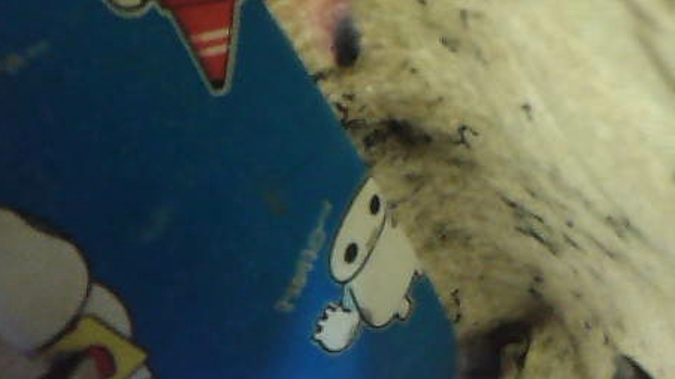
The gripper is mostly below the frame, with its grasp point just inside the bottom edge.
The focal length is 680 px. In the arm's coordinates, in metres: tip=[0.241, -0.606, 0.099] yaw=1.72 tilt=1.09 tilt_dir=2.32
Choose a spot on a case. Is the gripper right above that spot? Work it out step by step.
Case: at (147, 212)
Going straight down, the gripper lands at: (231, 334)
Error right in the image: about -0.014 m
Error up in the image: about 0.021 m
Image right, in the arm's axes = (cos(yaw), sin(yaw)) = (cos(1.72), sin(1.72)) = (-0.149, 0.989)
Image up, in the arm's axes = (-sin(yaw), cos(yaw)) = (-0.989, -0.149)
Move = error right * image right + error up * image up = -0.014 * (-0.149, 0.989) + 0.021 * (-0.989, -0.149) = (-0.019, -0.017) m
Target = tip + move = (0.241, -0.606) + (-0.019, -0.017) = (0.222, -0.623) m
Length of the move = sqrt((-0.019)^2 + (-0.017)^2) = 0.025 m
Lined up (within 0.02 m)? 0.025 >= 0.02, so no
